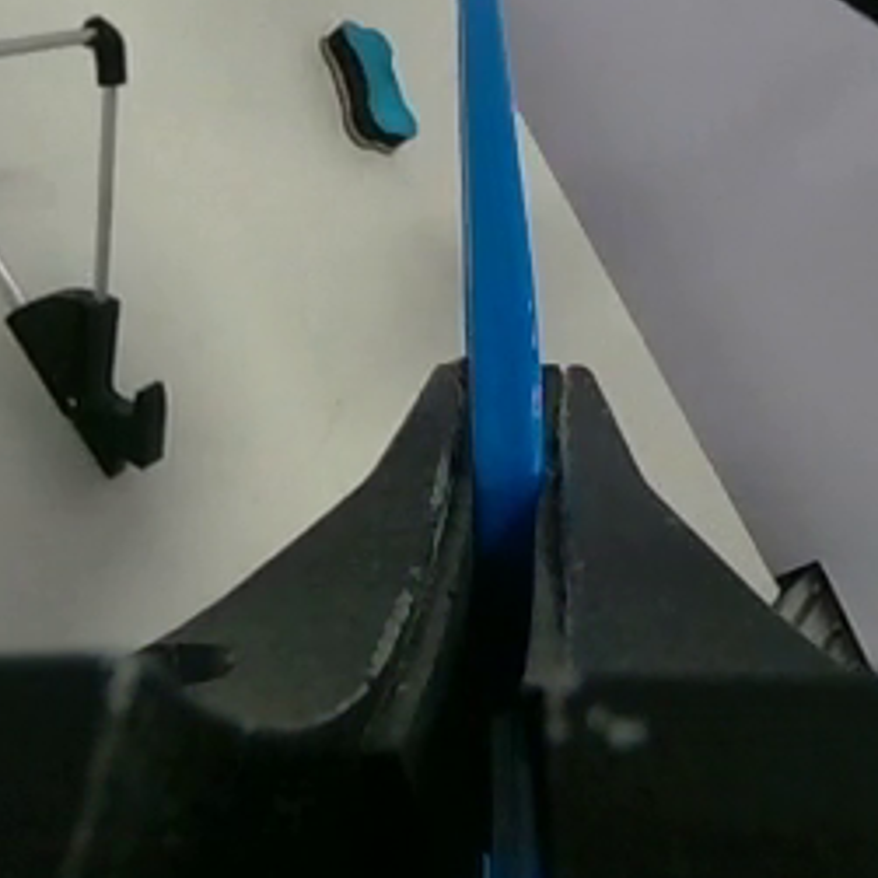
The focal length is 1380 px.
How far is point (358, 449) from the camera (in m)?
0.63
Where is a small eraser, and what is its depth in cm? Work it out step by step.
Location: (372, 110)
Opposite edges: (346, 22), (389, 151)
Apparent size = √((389 - 346)² + (151 - 22)²) = 136 px
Physical size ≈ 7.6 cm
Depth = focal length · physical size / apparent size = 1380 · 7.6 / 136 = 77.1 cm
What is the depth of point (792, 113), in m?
0.92
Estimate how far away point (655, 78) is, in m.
0.95
